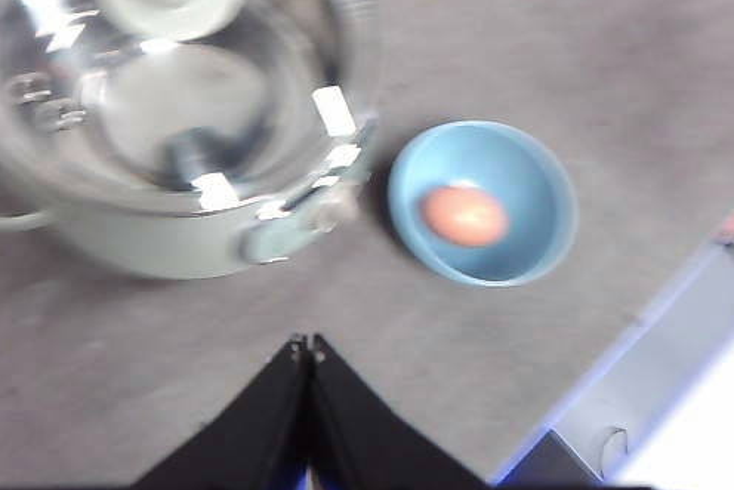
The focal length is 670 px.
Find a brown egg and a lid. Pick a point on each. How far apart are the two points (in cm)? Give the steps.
Brown egg: at (462, 213), depth ≈ 45.5 cm
Lid: at (156, 42), depth ≈ 35.3 cm
Difference in the image plane ≈ 20.5 cm
Depth difference = 45.5 - 35.3 = 10.2 cm
Straight-line distance = √(difference in the image plane² + depth difference²) = √(20.5² + 10.2²) = 22.9 cm
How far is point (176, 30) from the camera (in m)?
0.350
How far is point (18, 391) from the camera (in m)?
0.438
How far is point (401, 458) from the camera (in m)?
0.084
